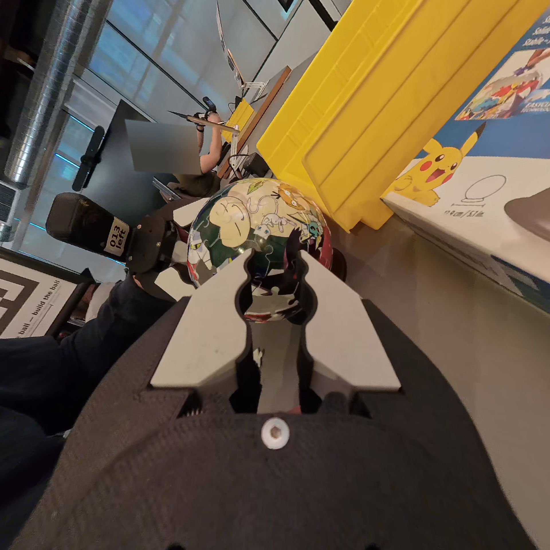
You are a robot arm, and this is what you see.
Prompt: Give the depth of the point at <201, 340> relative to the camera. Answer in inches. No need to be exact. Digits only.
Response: 3

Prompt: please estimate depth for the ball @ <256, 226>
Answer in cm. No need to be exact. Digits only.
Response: 15

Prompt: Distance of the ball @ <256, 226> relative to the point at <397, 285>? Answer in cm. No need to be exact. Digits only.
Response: 11

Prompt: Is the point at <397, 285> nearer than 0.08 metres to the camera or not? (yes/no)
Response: No

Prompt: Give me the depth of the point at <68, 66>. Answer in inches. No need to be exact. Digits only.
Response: 119

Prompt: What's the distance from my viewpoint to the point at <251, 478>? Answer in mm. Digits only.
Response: 43

